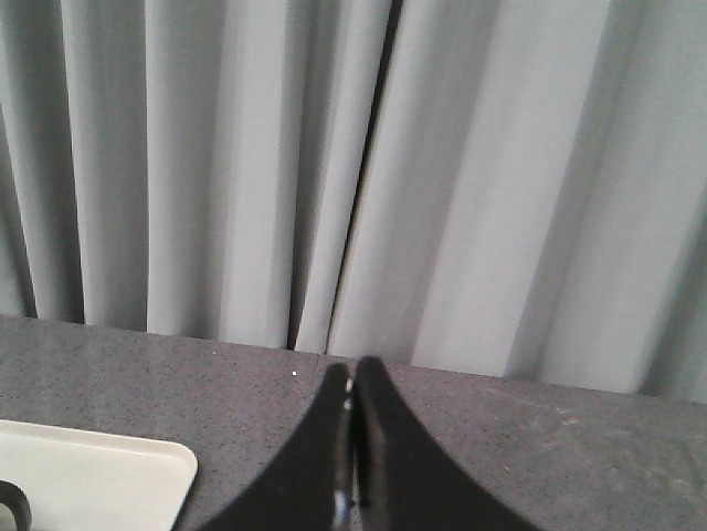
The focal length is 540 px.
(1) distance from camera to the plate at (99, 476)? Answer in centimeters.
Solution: 49.2 centimeters
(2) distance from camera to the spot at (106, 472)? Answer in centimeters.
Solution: 49.6 centimeters
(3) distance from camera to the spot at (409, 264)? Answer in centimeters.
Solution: 70.2 centimeters
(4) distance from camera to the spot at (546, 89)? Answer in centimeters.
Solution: 59.1 centimeters
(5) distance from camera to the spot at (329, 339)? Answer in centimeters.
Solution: 72.5 centimeters
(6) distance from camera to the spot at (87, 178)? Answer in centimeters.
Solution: 65.6 centimeters
